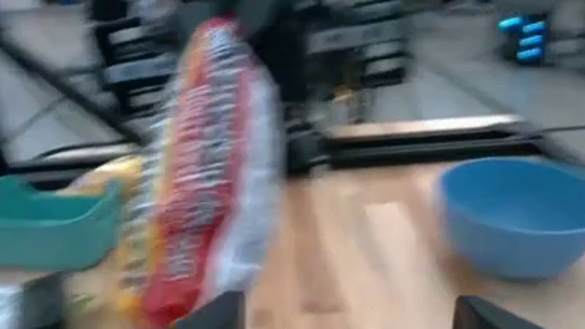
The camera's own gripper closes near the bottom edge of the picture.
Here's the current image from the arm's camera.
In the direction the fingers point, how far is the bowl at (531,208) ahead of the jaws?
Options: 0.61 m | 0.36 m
0.36 m
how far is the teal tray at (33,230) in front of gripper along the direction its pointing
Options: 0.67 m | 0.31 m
0.31 m
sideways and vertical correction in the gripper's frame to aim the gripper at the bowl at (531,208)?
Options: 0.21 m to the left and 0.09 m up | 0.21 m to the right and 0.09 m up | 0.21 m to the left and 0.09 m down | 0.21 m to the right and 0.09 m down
0.21 m to the right and 0.09 m down
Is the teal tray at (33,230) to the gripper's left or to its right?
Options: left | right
left
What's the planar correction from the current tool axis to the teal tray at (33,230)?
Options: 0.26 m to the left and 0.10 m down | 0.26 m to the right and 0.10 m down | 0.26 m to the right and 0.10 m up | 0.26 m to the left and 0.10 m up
0.26 m to the left and 0.10 m down
